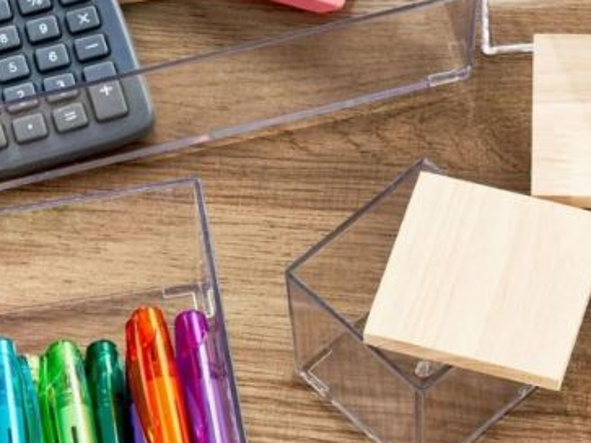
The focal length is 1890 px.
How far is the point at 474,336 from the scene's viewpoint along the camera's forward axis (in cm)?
84

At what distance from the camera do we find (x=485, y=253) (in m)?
0.86

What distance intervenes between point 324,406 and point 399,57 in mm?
188

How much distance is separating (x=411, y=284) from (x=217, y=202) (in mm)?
141

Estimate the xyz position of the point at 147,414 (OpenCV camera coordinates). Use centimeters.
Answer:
(-7, 9, 85)

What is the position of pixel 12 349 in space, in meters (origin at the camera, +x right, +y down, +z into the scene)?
(-0.13, 0.06, 0.87)

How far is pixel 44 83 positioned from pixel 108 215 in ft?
0.25

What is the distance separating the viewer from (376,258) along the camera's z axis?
0.91 metres

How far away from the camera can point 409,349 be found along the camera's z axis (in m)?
0.84

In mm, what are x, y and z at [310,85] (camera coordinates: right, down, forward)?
(7, -69, 969)

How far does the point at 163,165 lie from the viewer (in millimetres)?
961

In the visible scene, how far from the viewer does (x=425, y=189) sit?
0.88m

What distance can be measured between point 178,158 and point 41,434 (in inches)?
7.1

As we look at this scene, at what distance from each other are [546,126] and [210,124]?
0.17m

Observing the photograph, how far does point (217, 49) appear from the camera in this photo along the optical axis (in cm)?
98

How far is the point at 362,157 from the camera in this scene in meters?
0.96

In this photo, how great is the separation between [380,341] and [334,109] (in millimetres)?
178

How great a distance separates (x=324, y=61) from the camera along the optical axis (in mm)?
968
